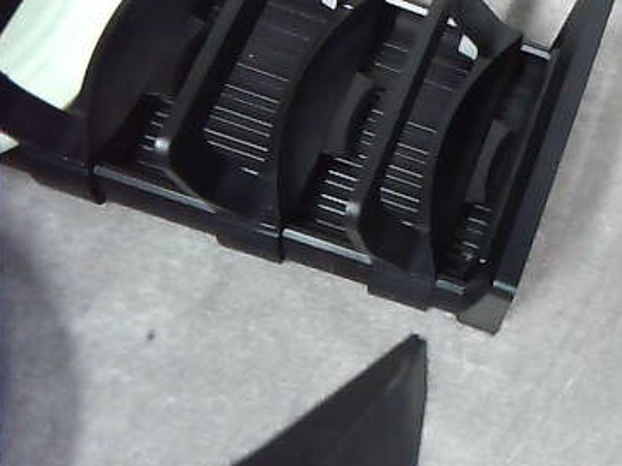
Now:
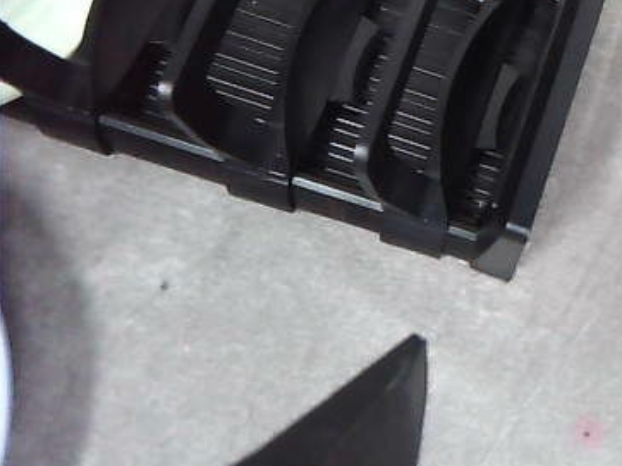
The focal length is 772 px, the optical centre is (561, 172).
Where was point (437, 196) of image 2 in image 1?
[425, 250]
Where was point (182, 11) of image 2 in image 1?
[180, 63]
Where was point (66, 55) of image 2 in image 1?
[63, 106]
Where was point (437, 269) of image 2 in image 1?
[423, 321]
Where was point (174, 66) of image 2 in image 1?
[175, 119]
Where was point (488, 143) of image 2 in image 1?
[477, 197]
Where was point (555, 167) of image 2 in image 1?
[543, 221]
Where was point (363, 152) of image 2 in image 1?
[354, 204]
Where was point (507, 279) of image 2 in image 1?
[493, 332]
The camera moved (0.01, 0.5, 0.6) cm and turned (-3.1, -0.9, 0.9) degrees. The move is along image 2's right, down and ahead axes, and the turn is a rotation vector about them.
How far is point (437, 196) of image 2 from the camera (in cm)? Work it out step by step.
In image 1: (425, 250)
Lens distortion: small
Without the rotation = (425, 250) rotated by (3.1, 0.9, -0.9) degrees = (439, 210)
Shift in y = 210 - 196 = 14 px
Pixels from centre = 210 - 172 = 38 px
Depth = (focal length * move down - pixels from centre * move ahead) / shift = (772 * 0.5 - 38 * 0.6) / 14 = (386 - 22.8) / 14 = 363.2 / 14 = 25.9 cm
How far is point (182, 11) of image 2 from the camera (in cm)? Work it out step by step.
In image 1: (180, 63)
Lens distortion: small
Without the rotation = (180, 63) rotated by (3.1, 0.9, -0.9) degrees = (190, 27)
Shift in y = 27 - 11 = 16 px
Pixels from centre = 27 - 172 = -145 px
Depth = (focal length * move down - pixels from centre * move ahead) / shift = (772 * 0.5 - (-145) * 0.6) / 16 = (386 - (-87)) / 16 = 473 / 16 = 29.6 cm
